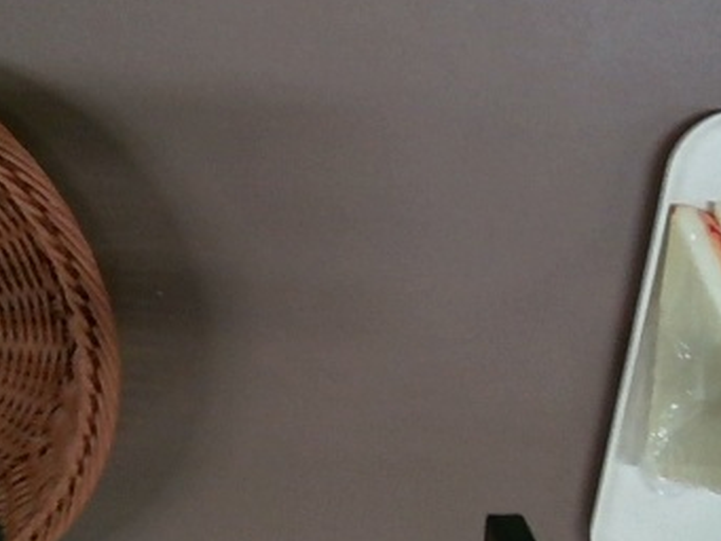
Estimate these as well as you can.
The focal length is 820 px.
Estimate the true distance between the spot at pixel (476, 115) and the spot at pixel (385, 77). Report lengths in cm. approx. 4.8 centimeters
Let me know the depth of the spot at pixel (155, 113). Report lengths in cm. approx. 40.1 centimeters
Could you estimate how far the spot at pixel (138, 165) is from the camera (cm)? approx. 40.8 centimeters
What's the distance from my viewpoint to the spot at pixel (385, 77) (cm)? approx. 39.5 centimeters
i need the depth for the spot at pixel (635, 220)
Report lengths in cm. approx. 41.3 centimeters
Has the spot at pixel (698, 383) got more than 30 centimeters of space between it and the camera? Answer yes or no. yes
